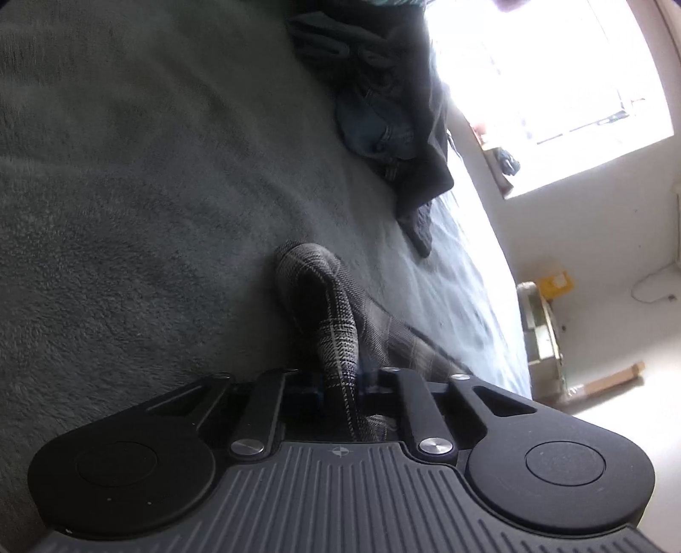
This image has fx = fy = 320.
How far off is the spot at pixel (553, 127) from whoever took this picture? Use inches. Round it.
approximately 80 inches
Estimate depth: the spot at pixel (291, 110). Use inches. Round it.
approximately 9 inches
Roughly how far is the spot at pixel (76, 187) from the spot at pixel (522, 212) in the actual scene? Use inches. Round it.
approximately 95 inches
